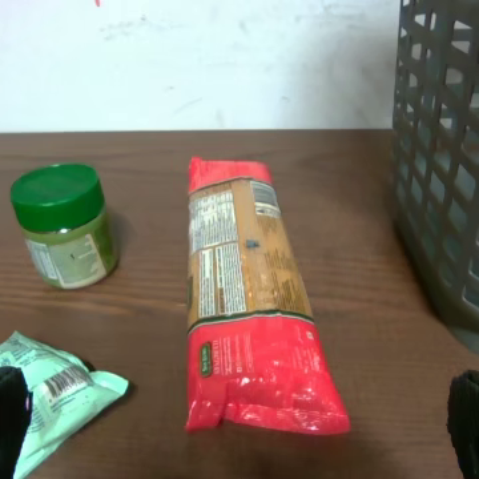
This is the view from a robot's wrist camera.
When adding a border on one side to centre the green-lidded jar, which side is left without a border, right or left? right
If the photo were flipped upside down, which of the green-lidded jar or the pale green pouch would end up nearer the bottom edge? the green-lidded jar
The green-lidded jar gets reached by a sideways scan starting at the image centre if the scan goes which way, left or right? left
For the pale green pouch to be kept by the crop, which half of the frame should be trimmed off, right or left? right
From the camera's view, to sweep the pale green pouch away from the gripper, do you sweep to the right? no
